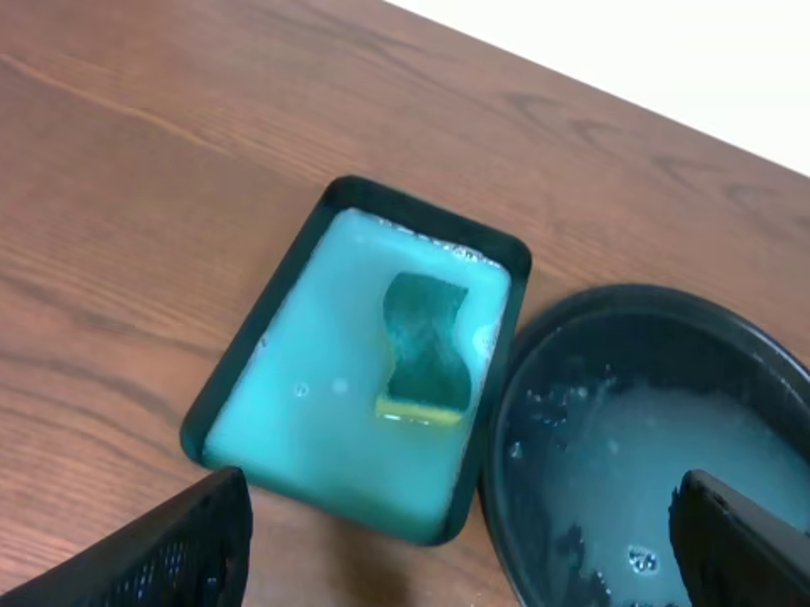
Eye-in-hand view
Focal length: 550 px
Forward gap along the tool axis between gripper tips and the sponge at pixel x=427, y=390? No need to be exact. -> 26 centimeters.
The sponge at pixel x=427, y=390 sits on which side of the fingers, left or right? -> Left.
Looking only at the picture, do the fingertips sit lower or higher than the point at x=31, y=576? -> Higher.
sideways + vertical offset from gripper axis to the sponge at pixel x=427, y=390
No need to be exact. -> Left 3 centimeters / down 16 centimeters.
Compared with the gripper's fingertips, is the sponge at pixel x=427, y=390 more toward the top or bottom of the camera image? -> Top.
